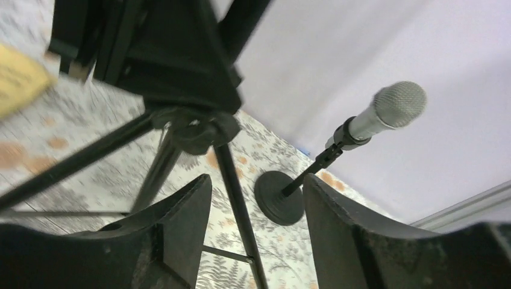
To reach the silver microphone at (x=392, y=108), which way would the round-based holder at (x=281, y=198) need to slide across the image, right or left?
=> right
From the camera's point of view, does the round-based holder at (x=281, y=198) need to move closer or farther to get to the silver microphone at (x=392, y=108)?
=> closer
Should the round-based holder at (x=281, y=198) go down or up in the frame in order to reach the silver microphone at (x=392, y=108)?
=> up
